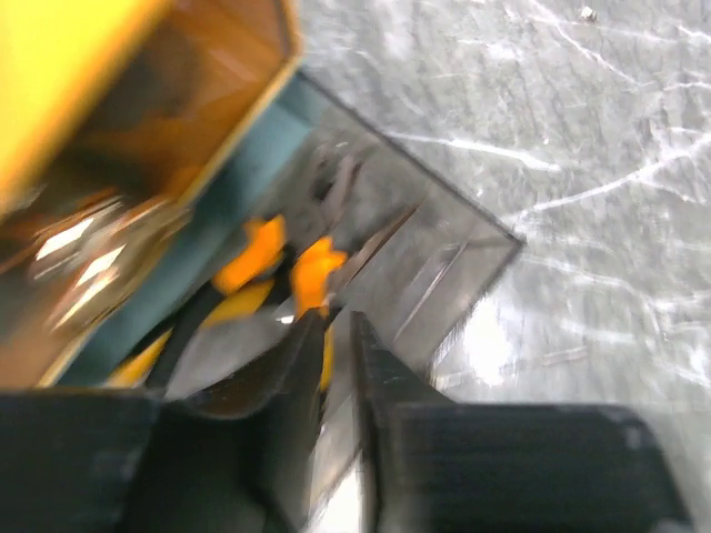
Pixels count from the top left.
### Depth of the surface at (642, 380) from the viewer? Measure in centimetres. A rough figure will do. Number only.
23

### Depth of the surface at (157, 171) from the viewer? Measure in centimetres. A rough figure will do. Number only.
14

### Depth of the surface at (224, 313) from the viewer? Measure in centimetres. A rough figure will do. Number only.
20

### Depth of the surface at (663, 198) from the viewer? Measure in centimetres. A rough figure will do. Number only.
23

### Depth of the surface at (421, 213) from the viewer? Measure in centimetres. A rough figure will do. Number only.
22

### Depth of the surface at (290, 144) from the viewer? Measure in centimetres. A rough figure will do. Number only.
22

